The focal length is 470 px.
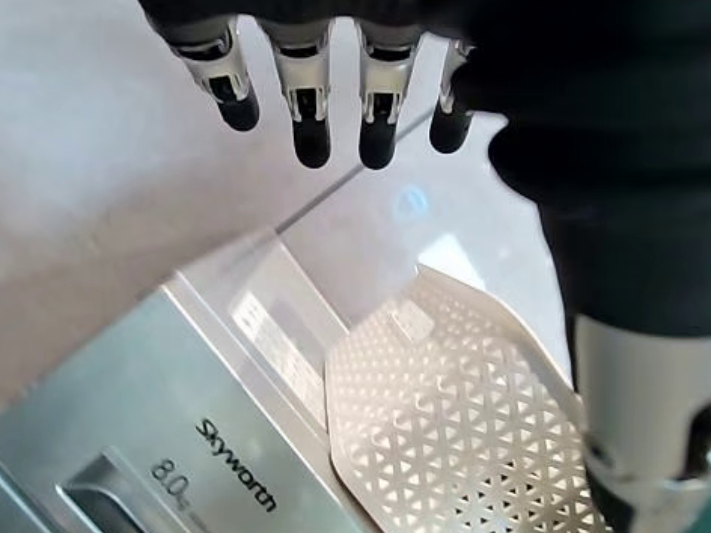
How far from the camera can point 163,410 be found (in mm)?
257

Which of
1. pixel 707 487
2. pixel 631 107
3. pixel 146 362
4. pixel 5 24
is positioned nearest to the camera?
pixel 631 107

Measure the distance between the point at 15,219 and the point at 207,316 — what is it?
0.57m

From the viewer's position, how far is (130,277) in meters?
0.71

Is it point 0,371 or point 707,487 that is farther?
point 0,371

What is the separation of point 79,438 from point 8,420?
38mm

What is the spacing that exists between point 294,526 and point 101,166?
0.60 metres

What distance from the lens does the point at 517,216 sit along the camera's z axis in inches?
30.20

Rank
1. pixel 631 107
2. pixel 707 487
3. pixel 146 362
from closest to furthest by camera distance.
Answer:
pixel 631 107 < pixel 707 487 < pixel 146 362

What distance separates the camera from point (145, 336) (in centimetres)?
25.3

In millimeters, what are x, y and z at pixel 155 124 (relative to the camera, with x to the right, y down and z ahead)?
(-289, -207, 682)

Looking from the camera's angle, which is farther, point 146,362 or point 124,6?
point 124,6

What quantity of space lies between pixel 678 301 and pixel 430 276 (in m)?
0.34

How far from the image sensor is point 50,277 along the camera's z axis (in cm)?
69.2

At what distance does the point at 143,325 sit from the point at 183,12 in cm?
20.3

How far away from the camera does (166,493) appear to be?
263 mm

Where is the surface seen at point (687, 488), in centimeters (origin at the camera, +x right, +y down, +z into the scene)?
(5.8, 3.9, 8.3)

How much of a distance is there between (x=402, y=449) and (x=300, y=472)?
6.2 cm

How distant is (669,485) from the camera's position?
81 millimetres

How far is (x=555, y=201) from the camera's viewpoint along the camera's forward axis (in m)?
0.06

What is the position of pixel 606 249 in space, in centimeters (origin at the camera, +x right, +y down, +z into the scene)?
(3.4, -0.2, 6.4)

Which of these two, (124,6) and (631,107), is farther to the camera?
(124,6)

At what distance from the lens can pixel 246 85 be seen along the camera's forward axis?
6.09 inches
